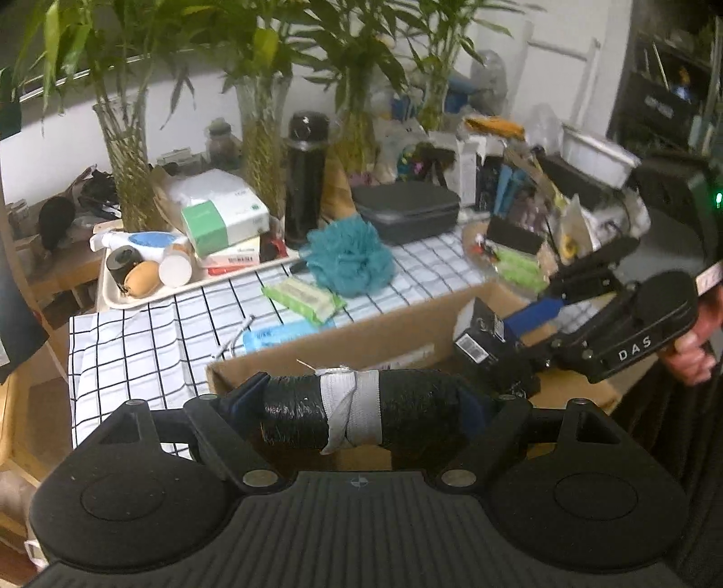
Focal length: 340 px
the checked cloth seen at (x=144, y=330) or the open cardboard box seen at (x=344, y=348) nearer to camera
It looks like the open cardboard box is nearer.
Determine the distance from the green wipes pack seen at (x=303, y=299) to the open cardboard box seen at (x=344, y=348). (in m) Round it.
Roughly 0.23 m.
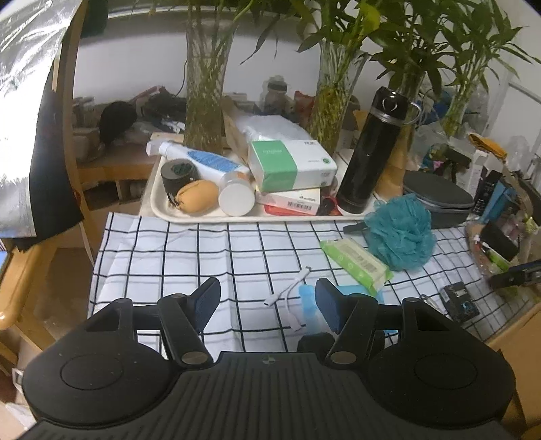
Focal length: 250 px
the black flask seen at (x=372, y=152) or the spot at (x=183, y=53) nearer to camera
It looks like the black flask seen at (x=372, y=152) is nearer.
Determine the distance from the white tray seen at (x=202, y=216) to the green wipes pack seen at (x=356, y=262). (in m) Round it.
Roughly 0.23 m.
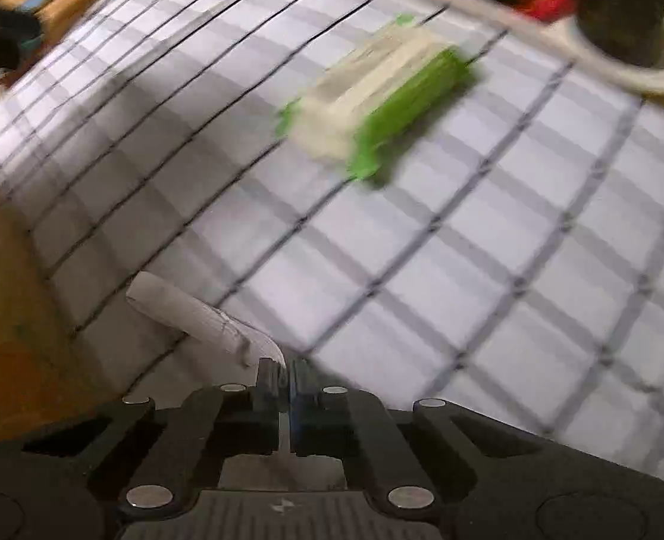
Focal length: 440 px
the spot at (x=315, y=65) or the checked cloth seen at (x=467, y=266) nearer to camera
It looks like the checked cloth seen at (x=467, y=266) is nearer.
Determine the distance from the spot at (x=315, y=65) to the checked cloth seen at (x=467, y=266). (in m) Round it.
Roughly 0.15 m.
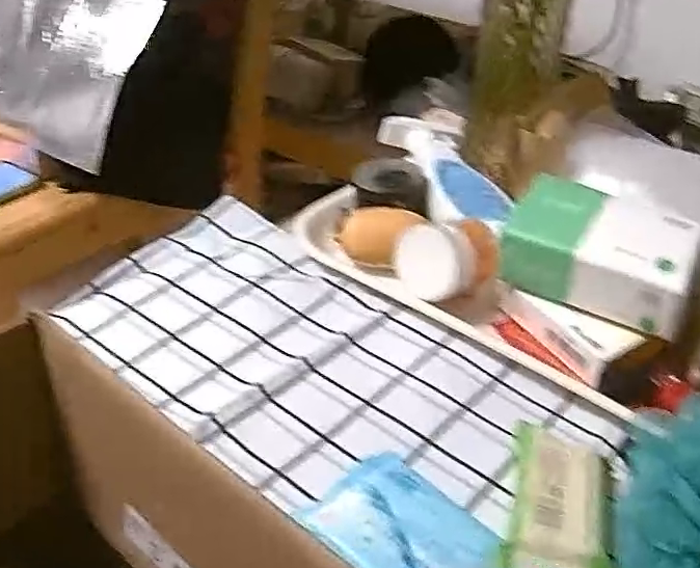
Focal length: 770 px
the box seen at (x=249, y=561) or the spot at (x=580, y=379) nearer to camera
It looks like the box seen at (x=249, y=561) is nearer.
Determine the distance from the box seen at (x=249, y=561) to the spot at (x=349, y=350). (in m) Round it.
Roughly 0.32 m.
